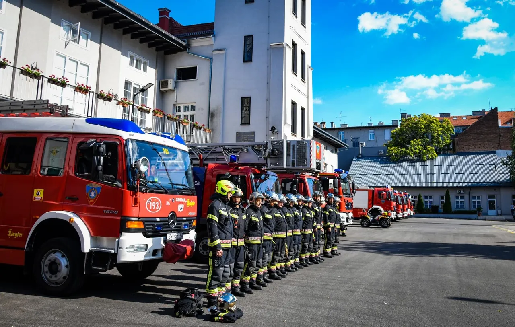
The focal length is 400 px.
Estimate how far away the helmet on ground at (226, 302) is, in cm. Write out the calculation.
Edges: (217, 299), (237, 299)
Physical size ≈ 29.1 cm
Apparent size = 237 − 217 = 20 px
Distance from the camera = focal length × physical size / apparent size = 400 × 29.1 / 20 = 582.0 cm
